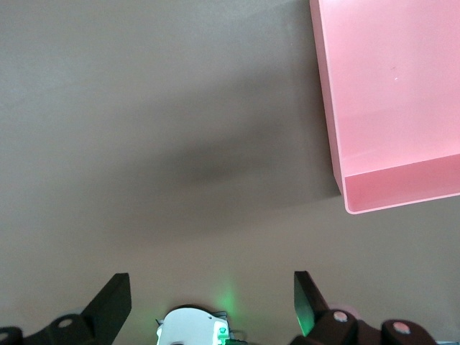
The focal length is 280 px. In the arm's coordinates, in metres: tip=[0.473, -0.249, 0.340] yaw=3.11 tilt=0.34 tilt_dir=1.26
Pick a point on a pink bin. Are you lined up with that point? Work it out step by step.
Pink bin: pixel (389, 53)
Where the gripper would land: (242, 122)
Gap right in the picture ≈ 0.218 m
Gap up in the picture ≈ 0.108 m
Picture right, in the arm's axes = (cos(yaw), sin(yaw)) = (cos(3.11), sin(3.11)) = (-1.000, 0.032)
Picture up, in the arm's axes = (-sin(yaw), cos(yaw)) = (-0.032, -1.000)
Move = gap right · picture right + gap up · picture up = 0.218 · (-1.000, 0.032) + 0.108 · (-0.032, -1.000) = (-0.221, -0.101) m
Goal = tip + move = (0.473, -0.249) + (-0.221, -0.101) = (0.252, -0.350) m
Distance to move = √((-0.221)² + (-0.101)²) = 0.243 m
Lined up (within 0.02 m)? 0.243 ≥ 0.02, so no
